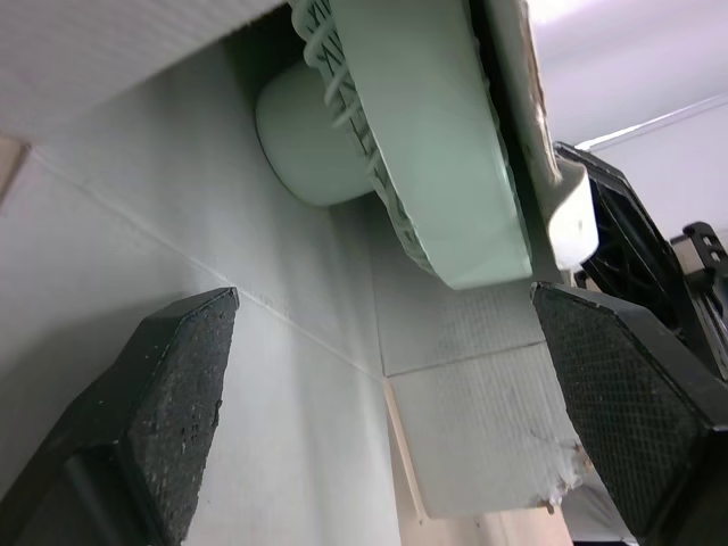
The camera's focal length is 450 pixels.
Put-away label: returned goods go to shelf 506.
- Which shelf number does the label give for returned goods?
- Shelf 506
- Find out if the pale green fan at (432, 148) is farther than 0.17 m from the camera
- No.
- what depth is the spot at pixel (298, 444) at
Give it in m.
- 0.124 m.
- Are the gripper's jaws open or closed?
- They are open.
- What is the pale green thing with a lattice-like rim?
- It looks like a plastic fan with a grille along its edge.
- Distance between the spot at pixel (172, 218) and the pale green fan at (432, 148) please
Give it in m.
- 0.061 m.
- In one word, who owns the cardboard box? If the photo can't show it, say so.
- Unknown
